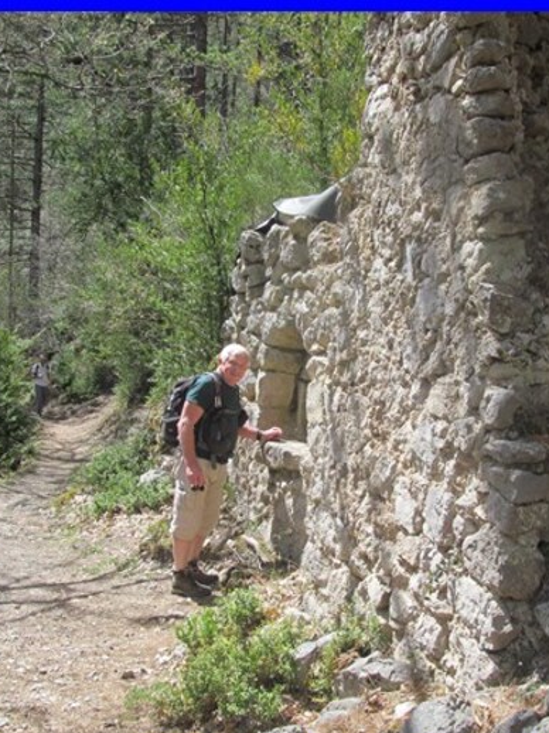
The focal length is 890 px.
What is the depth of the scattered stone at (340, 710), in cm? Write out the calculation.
Endpoints: (316, 719), (362, 700)
Physical size ≈ 20.9 cm
Apparent size = √((362 - 316)² + (719 - 700)²) = 50 px
Distance = focal length × physical size / apparent size = 890 × 20.9 / 50 = 372.0 cm
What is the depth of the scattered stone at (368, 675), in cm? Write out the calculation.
Endpoints: (335, 679), (409, 668)
Physical size ≈ 33.0 cm
Apparent size = √((409 - 335)² + (679 - 668)²) = 75 px
Distance = focal length × physical size / apparent size = 890 × 33.0 / 75 = 391.6 cm
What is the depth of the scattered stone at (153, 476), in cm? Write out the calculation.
Endpoints: (138, 480), (167, 473)
Physical size ≈ 27.3 cm
Apparent size = √((167 - 138)² + (480 - 473)²) = 30 px
Distance = focal length × physical size / apparent size = 890 × 27.3 / 30 = 809.9 cm
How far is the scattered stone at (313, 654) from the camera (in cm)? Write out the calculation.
Endpoints: (332, 632), (299, 672)
Physical size ≈ 24.2 cm
Apparent size = √((332 - 299)² + (672 - 632)²) = 52 px
Distance = focal length × physical size / apparent size = 890 × 24.2 / 52 = 414.2 cm
